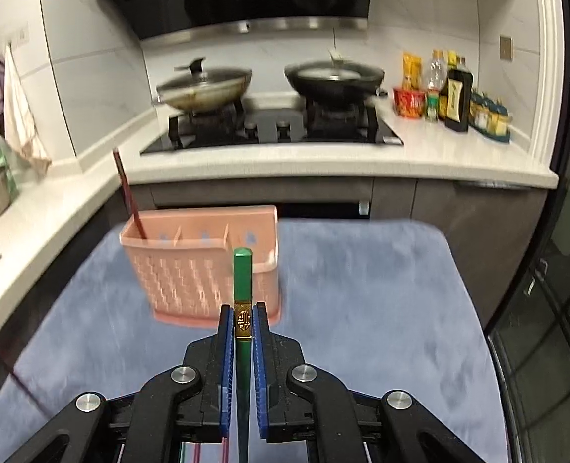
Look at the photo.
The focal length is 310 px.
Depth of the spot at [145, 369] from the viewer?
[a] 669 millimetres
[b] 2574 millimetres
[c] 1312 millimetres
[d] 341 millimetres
d
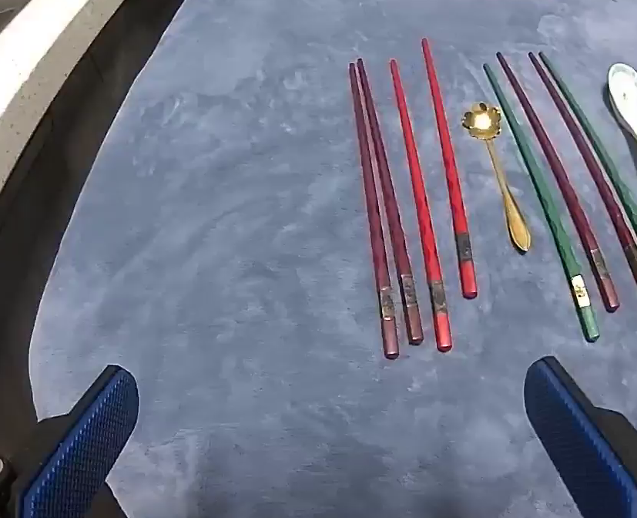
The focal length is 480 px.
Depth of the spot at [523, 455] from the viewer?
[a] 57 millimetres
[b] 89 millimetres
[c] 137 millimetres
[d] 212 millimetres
d
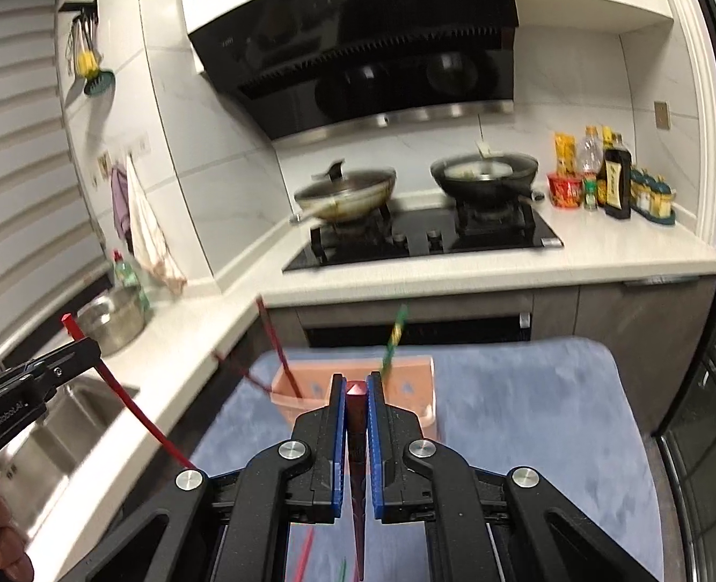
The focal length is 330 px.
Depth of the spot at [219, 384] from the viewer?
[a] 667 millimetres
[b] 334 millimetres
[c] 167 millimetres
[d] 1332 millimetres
a
